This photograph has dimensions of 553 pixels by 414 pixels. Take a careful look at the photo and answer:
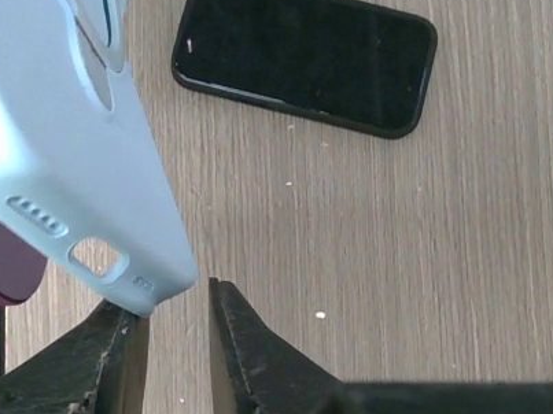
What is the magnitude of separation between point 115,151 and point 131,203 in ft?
0.035

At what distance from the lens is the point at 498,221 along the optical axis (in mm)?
377

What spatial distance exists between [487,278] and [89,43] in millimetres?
314

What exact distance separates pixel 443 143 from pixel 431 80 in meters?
0.039

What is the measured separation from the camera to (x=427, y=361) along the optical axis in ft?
1.198

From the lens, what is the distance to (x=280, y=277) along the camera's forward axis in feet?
1.179

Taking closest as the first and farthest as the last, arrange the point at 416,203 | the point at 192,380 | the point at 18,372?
the point at 18,372 → the point at 192,380 → the point at 416,203

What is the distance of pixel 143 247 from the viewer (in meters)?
0.112

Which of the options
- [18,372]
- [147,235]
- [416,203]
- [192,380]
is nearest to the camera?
[18,372]

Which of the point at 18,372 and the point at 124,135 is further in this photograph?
the point at 124,135

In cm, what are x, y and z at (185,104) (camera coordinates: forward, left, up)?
(36.1, 5.6, 6.2)

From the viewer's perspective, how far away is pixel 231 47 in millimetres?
357

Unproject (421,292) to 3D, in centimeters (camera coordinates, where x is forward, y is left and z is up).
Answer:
(36.8, -8.5, -5.1)

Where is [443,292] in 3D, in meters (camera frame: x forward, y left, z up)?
(0.370, -0.098, -0.051)

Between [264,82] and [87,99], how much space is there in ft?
0.846

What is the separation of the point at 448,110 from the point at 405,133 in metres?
0.035

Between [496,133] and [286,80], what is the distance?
131 mm

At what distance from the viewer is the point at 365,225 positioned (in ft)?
1.206

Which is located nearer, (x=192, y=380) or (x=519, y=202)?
(x=192, y=380)

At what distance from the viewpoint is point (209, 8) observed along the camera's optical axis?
357mm

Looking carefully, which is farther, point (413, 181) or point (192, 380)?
point (413, 181)

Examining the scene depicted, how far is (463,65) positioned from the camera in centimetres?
38.2

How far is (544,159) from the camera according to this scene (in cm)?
38.3
